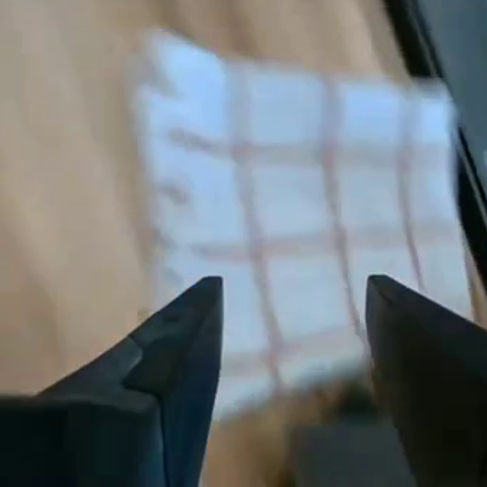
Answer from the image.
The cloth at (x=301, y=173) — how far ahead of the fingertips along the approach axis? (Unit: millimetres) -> about 174 millimetres
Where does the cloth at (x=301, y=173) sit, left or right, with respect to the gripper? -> right
